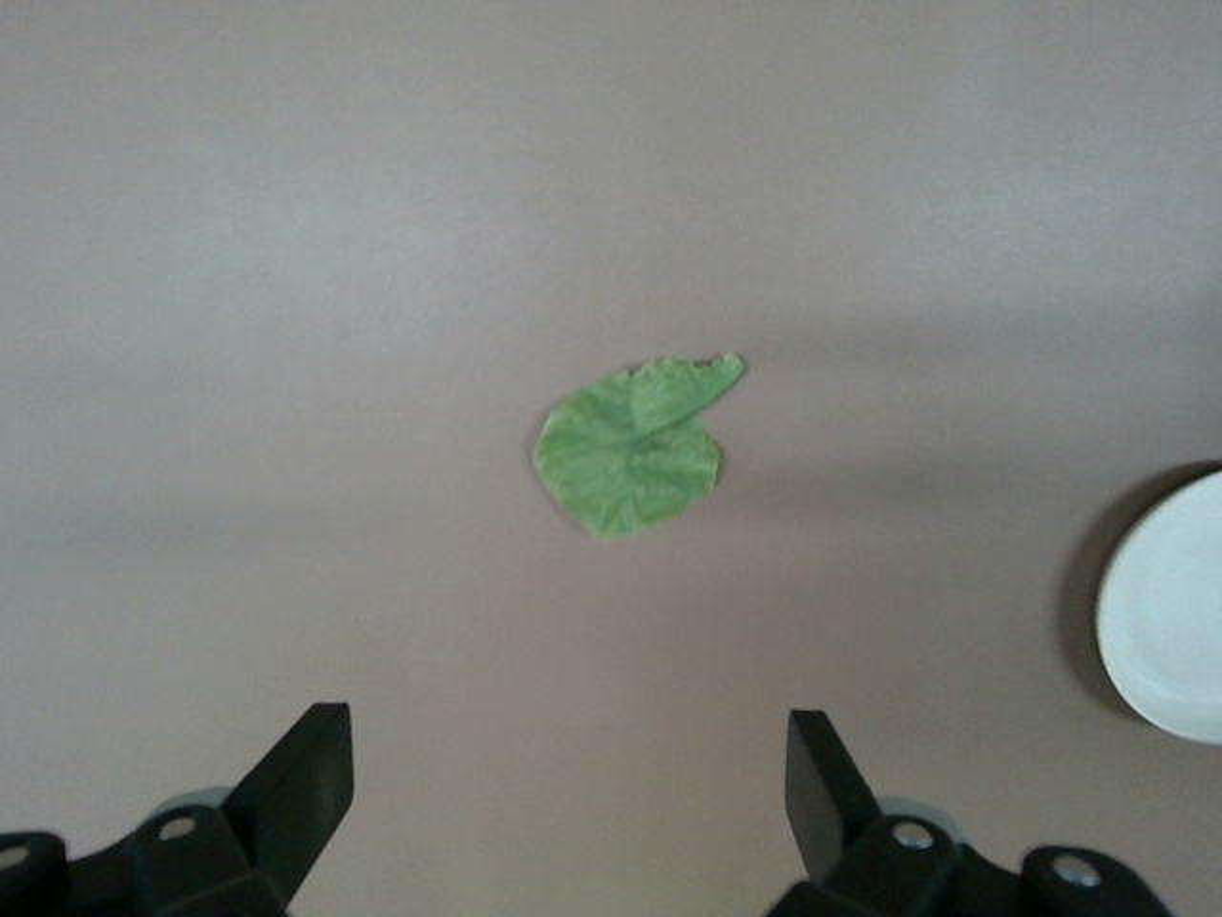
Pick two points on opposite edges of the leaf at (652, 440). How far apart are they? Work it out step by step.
Physical span ≈ 9.8 cm
Edge pixels: (619, 374), (684, 505)
Apparent span = √((684 − 619)² + (505 − 374)²) = 146 px
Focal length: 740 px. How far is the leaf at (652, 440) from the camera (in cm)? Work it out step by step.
Distance = focal length × physical span / apparent span = 740 × 9.8 / 146 = 49.7 cm
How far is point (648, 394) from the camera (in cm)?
47.1
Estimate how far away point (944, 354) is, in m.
0.473
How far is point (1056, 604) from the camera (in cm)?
50.9
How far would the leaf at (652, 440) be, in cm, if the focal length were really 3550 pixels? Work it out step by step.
Distance = focal length × physical span / apparent span = 3550 × 9.8 / 146 = 238.3 cm
